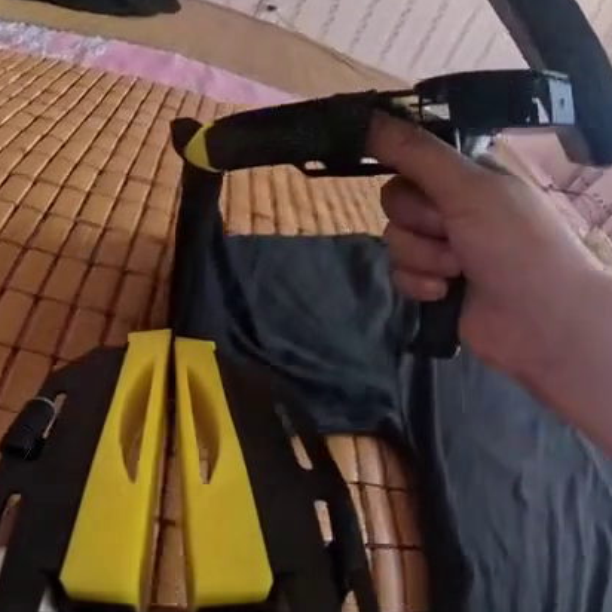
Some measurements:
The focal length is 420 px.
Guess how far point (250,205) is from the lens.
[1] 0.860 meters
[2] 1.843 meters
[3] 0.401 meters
3
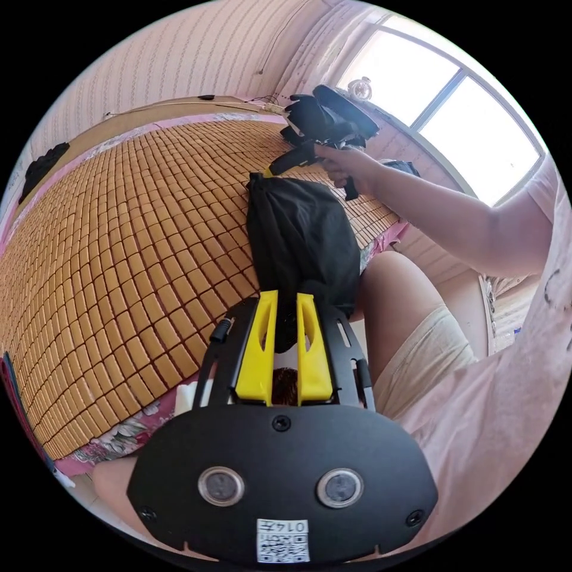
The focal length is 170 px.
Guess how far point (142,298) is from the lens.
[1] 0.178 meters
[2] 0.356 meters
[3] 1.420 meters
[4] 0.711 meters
1
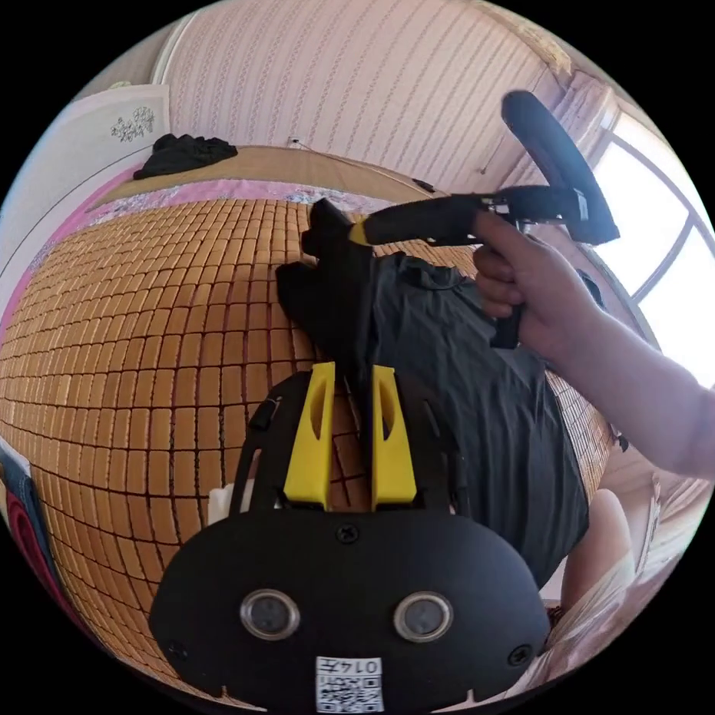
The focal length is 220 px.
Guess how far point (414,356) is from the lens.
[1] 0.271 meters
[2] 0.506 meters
1
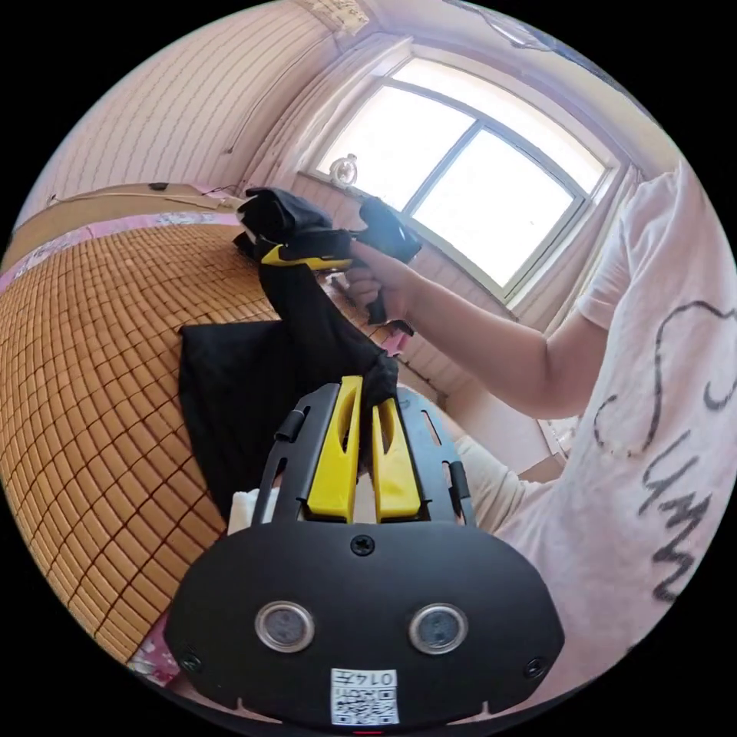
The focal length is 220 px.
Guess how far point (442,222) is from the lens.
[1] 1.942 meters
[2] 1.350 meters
2
